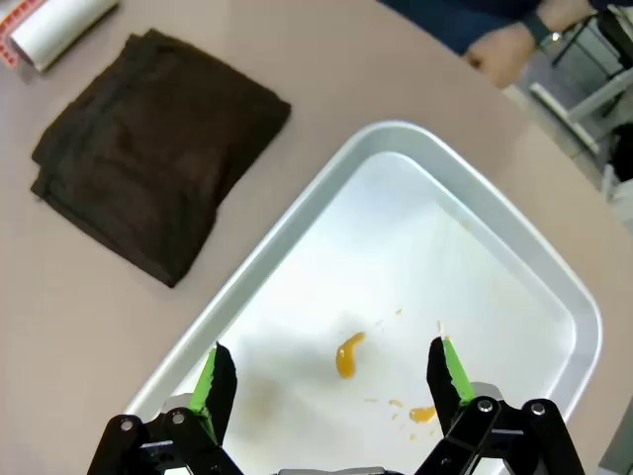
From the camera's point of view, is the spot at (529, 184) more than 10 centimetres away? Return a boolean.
True
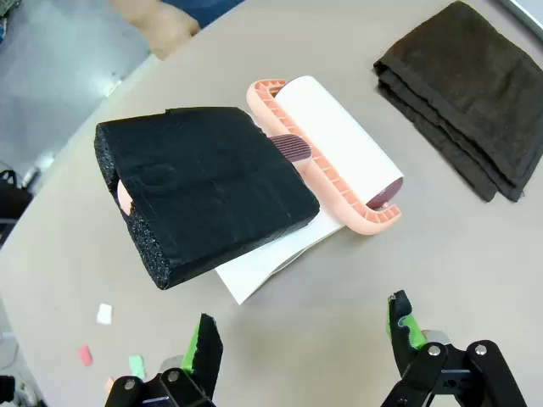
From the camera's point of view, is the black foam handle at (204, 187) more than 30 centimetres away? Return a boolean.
False
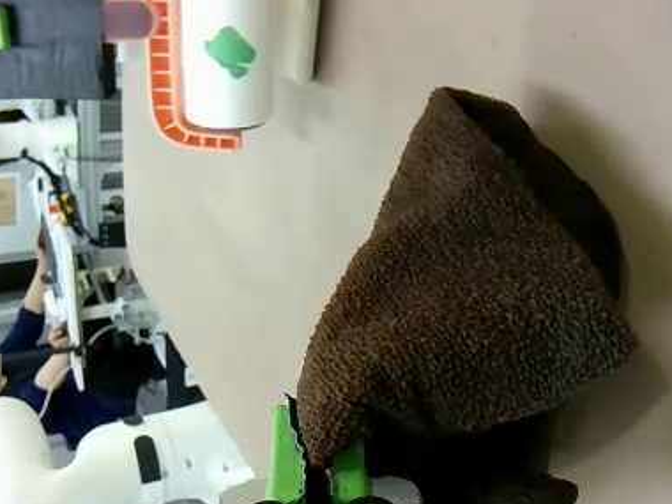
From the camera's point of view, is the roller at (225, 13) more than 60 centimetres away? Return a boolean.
False
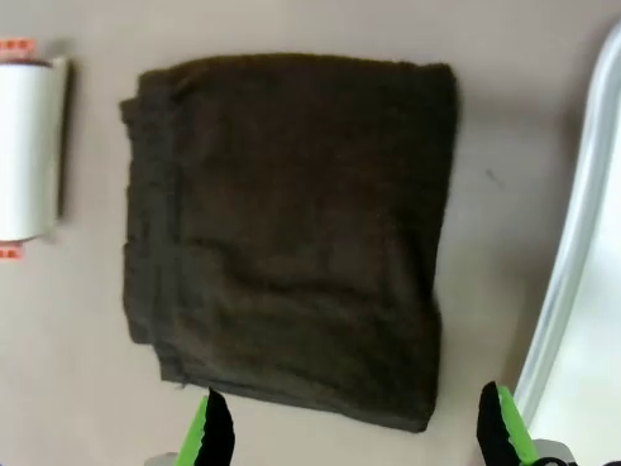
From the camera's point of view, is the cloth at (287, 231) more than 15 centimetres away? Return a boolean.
True
